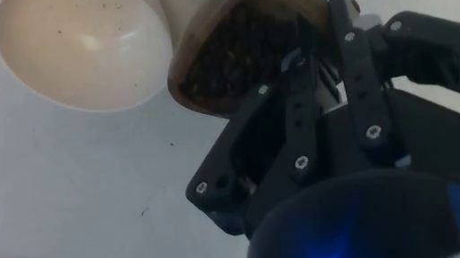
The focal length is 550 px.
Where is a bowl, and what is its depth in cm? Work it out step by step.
Position in the image: (78, 34)
Endpoints: (11, 70), (161, 5)
Size in the image = sqrt((161 - 11)^2 + (70 - 5)^2) = 163 px
Real size: about 11.7 cm
Depth = focal length * real size / size in the image = 550 * 11.7 / 163 = 39.5 cm
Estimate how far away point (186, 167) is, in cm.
53.7
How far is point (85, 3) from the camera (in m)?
0.407
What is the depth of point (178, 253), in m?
0.641
